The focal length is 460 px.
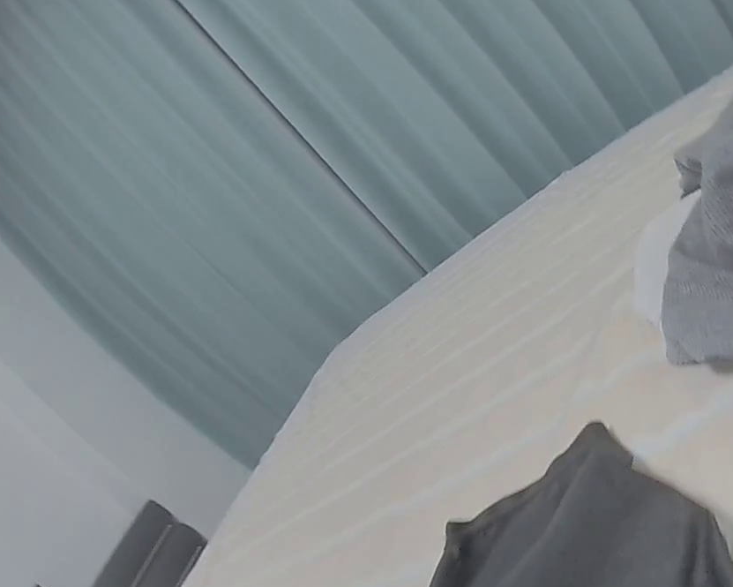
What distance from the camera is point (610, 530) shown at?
151 mm

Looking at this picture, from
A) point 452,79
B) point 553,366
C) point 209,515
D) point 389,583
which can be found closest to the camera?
point 389,583

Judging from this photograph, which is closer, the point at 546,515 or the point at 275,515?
the point at 546,515

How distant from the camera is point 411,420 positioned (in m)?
0.52

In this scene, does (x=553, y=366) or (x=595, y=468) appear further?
(x=553, y=366)

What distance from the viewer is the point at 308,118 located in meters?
1.54

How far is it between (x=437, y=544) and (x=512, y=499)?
3.14 inches

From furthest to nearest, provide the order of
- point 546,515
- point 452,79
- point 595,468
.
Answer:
point 452,79, point 546,515, point 595,468

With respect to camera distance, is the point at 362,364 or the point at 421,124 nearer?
the point at 362,364

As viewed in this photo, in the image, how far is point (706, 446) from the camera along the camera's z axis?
174mm

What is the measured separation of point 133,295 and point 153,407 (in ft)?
2.26

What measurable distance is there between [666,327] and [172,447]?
8.796 ft

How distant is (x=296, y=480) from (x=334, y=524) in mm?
261

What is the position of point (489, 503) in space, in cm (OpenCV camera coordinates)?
(7.9, 14.2, 28.3)

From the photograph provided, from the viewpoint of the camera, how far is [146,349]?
237.5 cm

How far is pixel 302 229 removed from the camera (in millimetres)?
1726

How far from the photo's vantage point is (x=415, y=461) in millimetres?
425

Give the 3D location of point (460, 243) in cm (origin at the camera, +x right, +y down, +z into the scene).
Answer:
(30.0, -16.9, 150.8)

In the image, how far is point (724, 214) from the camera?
7.80 inches

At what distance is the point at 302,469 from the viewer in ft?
2.41

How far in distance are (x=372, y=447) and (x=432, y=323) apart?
1.002 feet

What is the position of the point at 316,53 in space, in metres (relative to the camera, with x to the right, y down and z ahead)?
(-0.188, -0.740, 1.446)

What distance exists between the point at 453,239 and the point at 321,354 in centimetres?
77.1
